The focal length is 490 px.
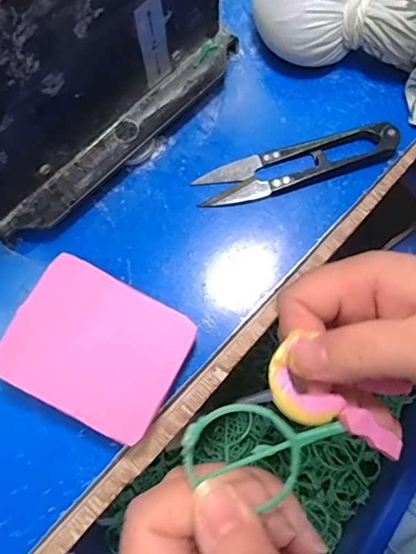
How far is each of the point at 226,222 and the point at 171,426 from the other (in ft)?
0.329

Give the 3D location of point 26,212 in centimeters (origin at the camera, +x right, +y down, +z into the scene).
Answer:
(-8.5, -3.1, 23.4)

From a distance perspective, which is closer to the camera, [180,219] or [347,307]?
[347,307]

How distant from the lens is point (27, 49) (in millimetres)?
165

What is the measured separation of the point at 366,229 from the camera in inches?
14.82

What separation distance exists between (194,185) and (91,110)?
0.060m

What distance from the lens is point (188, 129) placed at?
0.257m

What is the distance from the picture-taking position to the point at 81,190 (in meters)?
0.235

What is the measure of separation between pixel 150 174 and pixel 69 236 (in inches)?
2.04

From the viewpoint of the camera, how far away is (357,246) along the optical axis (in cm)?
37.7

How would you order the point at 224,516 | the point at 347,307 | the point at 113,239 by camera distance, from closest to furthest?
the point at 224,516
the point at 347,307
the point at 113,239

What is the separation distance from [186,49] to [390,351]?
175 mm

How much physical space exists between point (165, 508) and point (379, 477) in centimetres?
22.5

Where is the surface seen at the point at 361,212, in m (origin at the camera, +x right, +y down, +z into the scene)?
(0.079, -0.033, 0.247)

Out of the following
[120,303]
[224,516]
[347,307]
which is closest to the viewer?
[224,516]

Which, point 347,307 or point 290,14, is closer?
point 347,307

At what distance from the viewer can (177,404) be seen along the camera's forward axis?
0.753 feet

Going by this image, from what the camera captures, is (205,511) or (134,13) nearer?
(205,511)

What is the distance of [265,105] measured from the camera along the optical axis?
0.258 m

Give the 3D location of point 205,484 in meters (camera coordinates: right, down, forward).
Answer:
(0.000, 0.065, 0.156)

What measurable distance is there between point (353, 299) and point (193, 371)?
0.081 m

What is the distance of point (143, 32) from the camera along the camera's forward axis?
20.9 cm

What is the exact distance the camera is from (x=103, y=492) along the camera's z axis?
0.728ft
